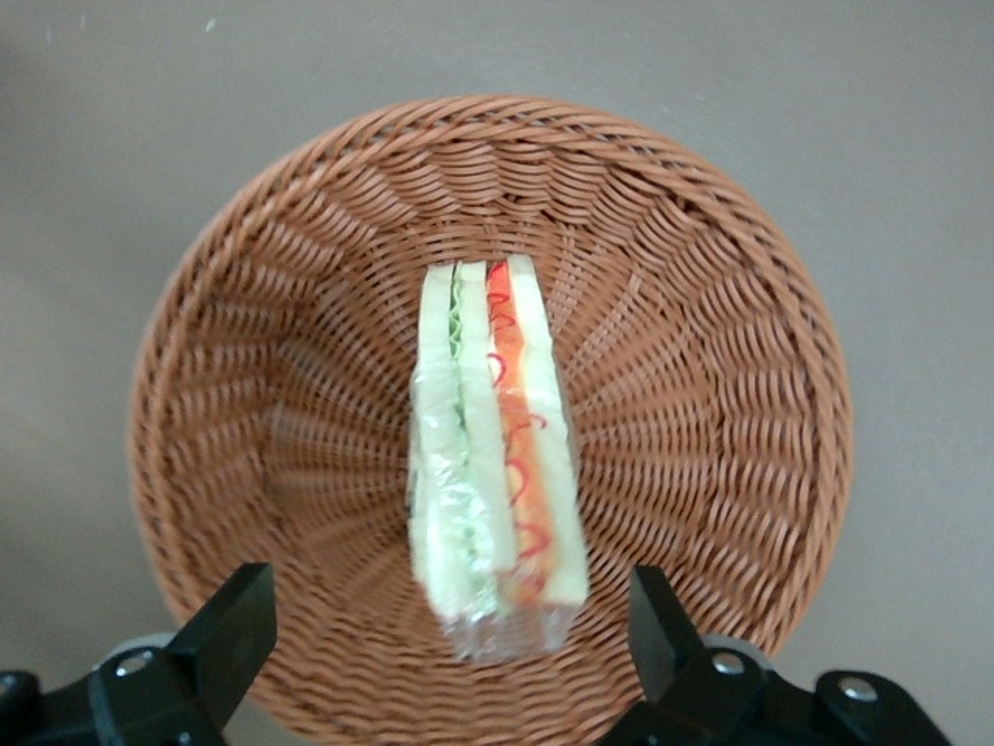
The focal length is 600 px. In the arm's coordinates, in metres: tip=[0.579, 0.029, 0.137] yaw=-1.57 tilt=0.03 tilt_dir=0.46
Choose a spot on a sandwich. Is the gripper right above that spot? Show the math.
Sandwich: pixel (490, 468)
Spot straight below the gripper: (460, 551)
Error right in the image ~ 0.008 m
Error up in the image ~ 0.020 m
Image right, in the arm's axes = (cos(yaw), sin(yaw)) = (cos(-1.57), sin(-1.57)) = (0.001, -1.000)
Image up, in the arm's axes = (-sin(yaw), cos(yaw)) = (1.000, 0.001)
Move = error right * image right + error up * image up = 0.008 * (0.001, -1.000) + 0.020 * (1.000, 0.001) = (0.020, -0.008) m
Target = tip + move = (0.579, 0.029) + (0.020, -0.008) = (0.599, 0.021) m
Distance to move = sqrt(0.020**2 + (-0.008)**2) = 0.022 m
Lined up (within 0.02 m)? 0.022 >= 0.02, so no
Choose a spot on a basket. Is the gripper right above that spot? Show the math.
Basket: pixel (744, 313)
Spot straight below the gripper: (460, 551)
Error right in the image ~ 0.114 m
Error up in the image ~ 0.066 m
Image right, in the arm's axes = (cos(yaw), sin(yaw)) = (cos(-1.57), sin(-1.57)) = (0.001, -1.000)
Image up, in the arm's axes = (-sin(yaw), cos(yaw)) = (1.000, 0.001)
Move = error right * image right + error up * image up = 0.114 * (0.001, -1.000) + 0.066 * (1.000, 0.001) = (0.066, -0.114) m
Target = tip + move = (0.579, 0.029) + (0.066, -0.114) = (0.645, -0.085) m
Distance to move = sqrt(0.066**2 + (-0.114)**2) = 0.132 m
Lined up (within 0.02 m)? 0.132 >= 0.02, so no
